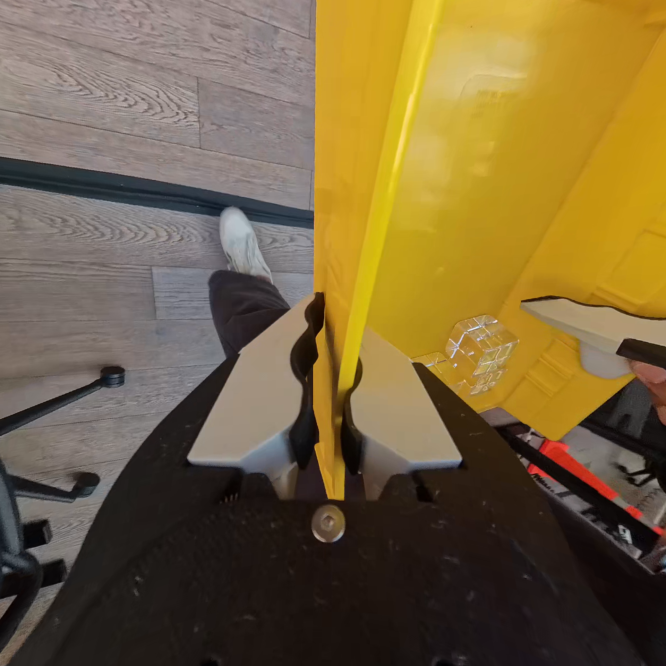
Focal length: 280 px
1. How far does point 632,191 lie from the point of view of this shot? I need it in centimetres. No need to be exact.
It's roughly 17cm from the lens.
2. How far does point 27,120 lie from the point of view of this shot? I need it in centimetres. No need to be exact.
It's roughly 66cm from the lens.
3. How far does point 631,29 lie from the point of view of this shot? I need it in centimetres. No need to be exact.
It's roughly 15cm from the lens.
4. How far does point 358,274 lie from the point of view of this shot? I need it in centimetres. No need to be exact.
It's roughly 8cm from the lens.
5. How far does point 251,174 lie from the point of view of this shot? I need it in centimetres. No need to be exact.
It's roughly 87cm from the lens.
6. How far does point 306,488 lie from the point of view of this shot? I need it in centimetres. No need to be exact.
It's roughly 26cm from the lens.
